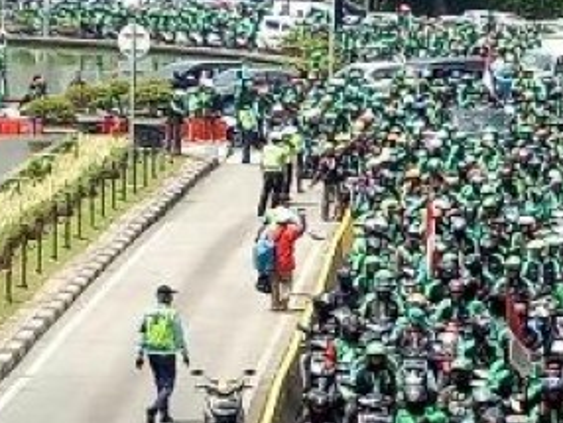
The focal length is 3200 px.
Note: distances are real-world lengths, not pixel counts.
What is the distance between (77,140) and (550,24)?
27.5m

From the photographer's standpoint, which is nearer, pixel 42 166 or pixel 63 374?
pixel 63 374

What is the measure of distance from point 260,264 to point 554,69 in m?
28.5

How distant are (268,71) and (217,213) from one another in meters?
20.3

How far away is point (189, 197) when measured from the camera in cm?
4440

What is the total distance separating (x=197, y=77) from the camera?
63.3m

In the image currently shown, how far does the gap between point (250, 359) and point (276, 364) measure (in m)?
0.94

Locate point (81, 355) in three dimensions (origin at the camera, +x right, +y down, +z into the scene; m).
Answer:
(-1.84, 1.32, 29.47)

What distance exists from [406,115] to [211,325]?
13870 millimetres

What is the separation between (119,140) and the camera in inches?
1934

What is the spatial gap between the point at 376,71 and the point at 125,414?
1260 inches

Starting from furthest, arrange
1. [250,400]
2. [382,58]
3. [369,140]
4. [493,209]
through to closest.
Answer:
[382,58] > [369,140] > [493,209] > [250,400]

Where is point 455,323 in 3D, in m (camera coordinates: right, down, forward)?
(1.31, 0.85, 24.10)

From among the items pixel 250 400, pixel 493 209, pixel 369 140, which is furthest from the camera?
pixel 369 140

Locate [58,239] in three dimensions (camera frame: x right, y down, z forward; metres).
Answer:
(-2.64, 0.33, 37.99)

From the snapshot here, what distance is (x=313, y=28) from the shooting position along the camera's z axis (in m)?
74.7

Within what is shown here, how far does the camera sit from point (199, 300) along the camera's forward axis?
33564mm

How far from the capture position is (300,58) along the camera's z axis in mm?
72149

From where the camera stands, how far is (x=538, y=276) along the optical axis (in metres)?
28.5

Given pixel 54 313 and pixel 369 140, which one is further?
pixel 369 140

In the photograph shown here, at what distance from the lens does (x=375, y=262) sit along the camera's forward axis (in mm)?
27971

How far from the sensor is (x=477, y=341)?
23.4 m

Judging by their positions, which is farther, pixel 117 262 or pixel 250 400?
pixel 117 262
